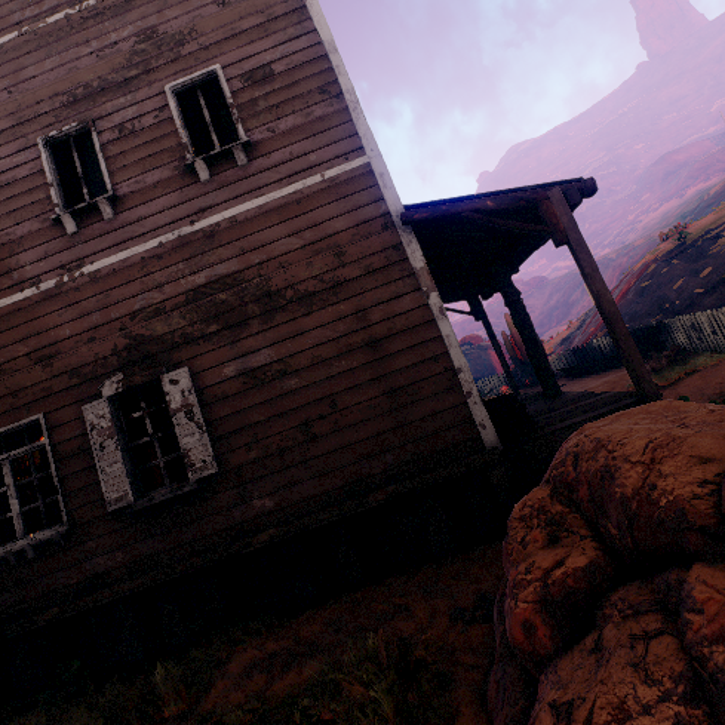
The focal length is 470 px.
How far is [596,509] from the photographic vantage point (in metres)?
2.66

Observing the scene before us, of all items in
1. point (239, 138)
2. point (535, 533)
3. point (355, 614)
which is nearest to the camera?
point (535, 533)

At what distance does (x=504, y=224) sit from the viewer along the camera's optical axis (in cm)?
577

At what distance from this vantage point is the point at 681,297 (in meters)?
17.9

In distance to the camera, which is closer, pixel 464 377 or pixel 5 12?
pixel 464 377

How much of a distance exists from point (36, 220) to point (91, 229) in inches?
33.7

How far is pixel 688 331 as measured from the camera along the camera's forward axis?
13105 millimetres

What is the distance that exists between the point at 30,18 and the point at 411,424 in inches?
325

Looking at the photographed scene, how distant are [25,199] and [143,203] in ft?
5.82

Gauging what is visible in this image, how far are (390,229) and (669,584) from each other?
479 centimetres

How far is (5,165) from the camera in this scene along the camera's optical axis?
649 centimetres

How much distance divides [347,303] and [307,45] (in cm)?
374

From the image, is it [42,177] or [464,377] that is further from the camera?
[42,177]

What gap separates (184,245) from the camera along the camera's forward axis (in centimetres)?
621

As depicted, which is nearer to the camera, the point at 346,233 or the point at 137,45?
the point at 346,233

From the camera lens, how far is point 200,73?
6.30m

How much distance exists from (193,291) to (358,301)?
7.21 ft

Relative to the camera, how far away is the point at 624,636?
210cm

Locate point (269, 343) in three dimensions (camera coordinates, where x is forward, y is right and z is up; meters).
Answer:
(6.03, -1.20, 0.27)

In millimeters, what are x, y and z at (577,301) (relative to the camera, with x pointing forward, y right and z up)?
(69637, 31249, 9122)

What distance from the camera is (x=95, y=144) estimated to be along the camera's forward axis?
635 cm

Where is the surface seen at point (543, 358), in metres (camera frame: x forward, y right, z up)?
(8.60, 3.22, 0.11)

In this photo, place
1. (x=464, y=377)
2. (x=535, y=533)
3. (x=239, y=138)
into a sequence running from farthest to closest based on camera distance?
(x=239, y=138)
(x=464, y=377)
(x=535, y=533)
